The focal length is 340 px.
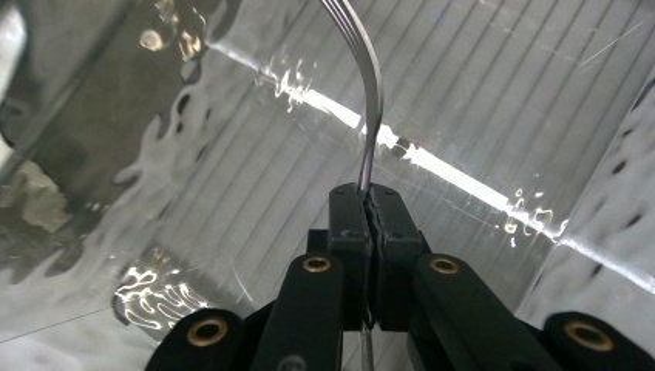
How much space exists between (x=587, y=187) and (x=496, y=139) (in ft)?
0.138

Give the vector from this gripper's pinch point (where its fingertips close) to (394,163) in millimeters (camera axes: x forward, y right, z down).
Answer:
(36, 21, -16)

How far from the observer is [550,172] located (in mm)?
143

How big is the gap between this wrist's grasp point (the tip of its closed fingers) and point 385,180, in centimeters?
4.1

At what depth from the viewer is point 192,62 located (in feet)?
0.526

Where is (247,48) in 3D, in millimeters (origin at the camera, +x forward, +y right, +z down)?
(159, -38, -65)

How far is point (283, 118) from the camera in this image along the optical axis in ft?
0.507

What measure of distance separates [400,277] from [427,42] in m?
0.120

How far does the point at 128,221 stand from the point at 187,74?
7.4 centimetres

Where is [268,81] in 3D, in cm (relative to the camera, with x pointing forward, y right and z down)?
(15.7, -2.8, -4.9)

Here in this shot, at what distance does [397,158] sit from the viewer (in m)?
0.149

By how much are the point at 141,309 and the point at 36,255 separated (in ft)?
0.188

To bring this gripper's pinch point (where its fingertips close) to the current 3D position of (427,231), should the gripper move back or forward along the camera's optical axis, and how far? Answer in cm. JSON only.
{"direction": "forward", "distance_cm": 3.2}

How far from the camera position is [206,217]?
0.499 ft

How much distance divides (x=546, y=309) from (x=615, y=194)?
53 mm

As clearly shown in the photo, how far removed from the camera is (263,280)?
0.147 meters

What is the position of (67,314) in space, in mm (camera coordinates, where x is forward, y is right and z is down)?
(152, -118, 59)

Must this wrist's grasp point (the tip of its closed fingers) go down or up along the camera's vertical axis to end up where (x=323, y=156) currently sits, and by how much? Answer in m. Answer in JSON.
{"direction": "up", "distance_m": 0.019}

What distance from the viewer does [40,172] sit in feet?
0.524

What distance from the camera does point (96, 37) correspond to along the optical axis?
0.166 meters

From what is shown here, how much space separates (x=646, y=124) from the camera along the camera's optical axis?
13.4 centimetres
